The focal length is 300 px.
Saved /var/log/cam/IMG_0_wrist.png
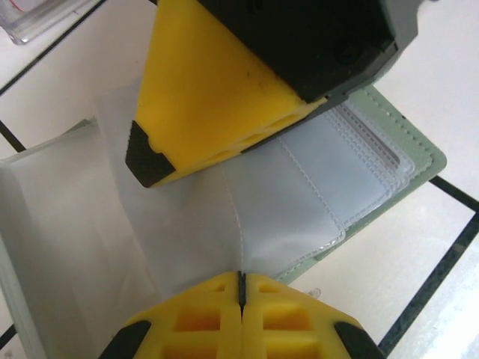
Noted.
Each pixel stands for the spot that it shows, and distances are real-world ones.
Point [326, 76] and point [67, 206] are 10.8 cm apart.
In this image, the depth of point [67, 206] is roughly 11.8 cm.
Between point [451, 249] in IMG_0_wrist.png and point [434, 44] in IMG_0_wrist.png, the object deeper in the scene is point [434, 44] in IMG_0_wrist.png.
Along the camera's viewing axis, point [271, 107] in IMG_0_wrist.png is 7.2 cm out.
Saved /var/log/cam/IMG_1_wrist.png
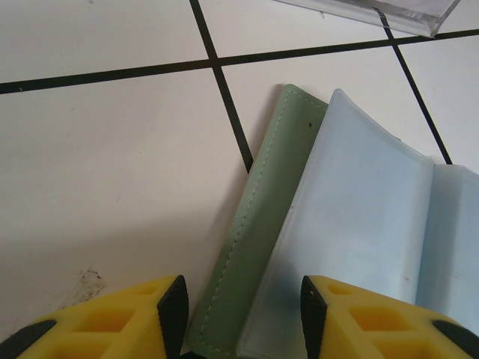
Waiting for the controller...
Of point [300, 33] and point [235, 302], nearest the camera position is point [235, 302].
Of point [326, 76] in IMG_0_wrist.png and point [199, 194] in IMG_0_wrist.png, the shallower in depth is point [326, 76] in IMG_0_wrist.png.
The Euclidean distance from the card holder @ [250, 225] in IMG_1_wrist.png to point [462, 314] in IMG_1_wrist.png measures 8.7 cm.
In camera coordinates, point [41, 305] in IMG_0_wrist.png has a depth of 10.7 cm.
